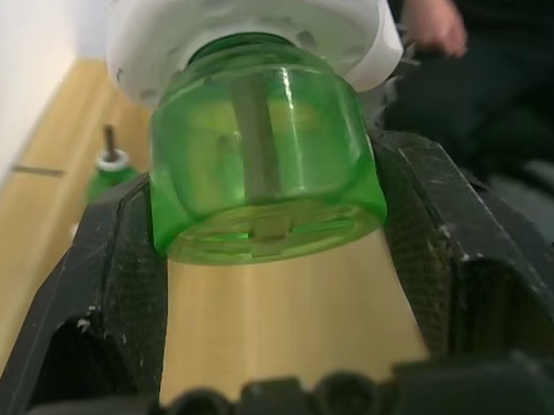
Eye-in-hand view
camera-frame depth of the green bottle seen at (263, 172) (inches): 3.0
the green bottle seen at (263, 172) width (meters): 0.036
